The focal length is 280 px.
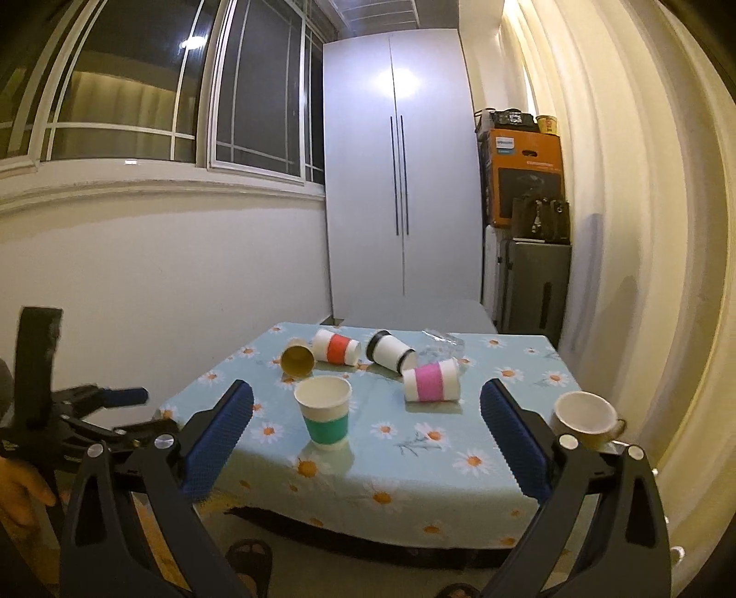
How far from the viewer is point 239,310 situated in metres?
1.108

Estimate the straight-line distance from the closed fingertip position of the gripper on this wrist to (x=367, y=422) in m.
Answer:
0.326

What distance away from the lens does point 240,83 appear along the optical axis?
91.4cm

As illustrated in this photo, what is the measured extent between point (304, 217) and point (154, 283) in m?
1.075

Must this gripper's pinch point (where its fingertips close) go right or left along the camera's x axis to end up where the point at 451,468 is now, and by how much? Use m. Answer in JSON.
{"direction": "right", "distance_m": 0.112}

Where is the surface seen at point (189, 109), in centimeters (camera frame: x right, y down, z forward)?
(-65.6, -73.3, 70.9)

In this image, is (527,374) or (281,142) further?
(281,142)

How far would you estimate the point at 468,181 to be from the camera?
1.533m

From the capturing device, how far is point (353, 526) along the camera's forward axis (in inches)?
12.86

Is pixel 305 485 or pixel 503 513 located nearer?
pixel 503 513

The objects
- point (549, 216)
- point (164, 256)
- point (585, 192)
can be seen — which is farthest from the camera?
point (549, 216)

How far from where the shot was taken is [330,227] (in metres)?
1.852

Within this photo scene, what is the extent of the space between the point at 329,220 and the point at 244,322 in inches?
39.12

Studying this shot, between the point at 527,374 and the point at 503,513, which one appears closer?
the point at 503,513

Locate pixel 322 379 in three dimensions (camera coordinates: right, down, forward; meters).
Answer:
(-0.060, 0.104, 0.389)

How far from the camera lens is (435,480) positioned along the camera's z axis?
29.4cm

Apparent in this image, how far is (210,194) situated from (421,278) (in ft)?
4.360

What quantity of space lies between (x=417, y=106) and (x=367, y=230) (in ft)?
2.980

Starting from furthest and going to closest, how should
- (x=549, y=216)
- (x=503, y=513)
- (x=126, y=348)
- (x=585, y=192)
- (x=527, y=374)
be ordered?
(x=549, y=216) > (x=585, y=192) > (x=126, y=348) > (x=527, y=374) > (x=503, y=513)

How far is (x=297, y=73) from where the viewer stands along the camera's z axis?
1.338 m

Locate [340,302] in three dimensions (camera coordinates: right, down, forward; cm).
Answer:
(-17.4, -2.0, 199.4)

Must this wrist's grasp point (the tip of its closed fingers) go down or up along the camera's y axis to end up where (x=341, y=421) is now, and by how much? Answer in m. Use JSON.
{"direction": "down", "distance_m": 0.113}

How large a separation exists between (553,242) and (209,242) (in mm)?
1461

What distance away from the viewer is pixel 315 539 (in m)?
0.508

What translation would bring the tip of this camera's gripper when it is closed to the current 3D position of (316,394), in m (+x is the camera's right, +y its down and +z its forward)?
(-0.066, 0.083, 0.234)

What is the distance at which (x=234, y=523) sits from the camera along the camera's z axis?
53.5cm

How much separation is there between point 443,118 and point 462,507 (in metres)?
1.889
